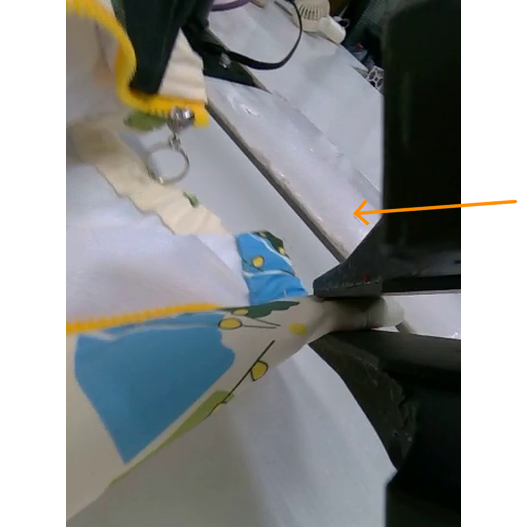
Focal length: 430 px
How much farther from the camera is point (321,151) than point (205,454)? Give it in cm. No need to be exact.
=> by 26 centimeters
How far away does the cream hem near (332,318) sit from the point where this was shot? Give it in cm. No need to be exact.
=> 13 centimeters or so.
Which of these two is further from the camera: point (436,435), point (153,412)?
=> It would be point (153,412).
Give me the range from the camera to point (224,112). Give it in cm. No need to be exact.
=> It's roughly 34 centimeters from the lens.
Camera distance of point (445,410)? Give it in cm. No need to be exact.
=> Roughly 5 centimeters.
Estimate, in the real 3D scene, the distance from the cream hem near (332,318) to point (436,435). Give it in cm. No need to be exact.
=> approx 8 centimeters
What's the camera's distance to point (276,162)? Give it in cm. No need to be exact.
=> Its depth is about 32 centimeters.
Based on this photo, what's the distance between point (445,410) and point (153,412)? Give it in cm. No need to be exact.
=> Estimated: 7 centimeters.
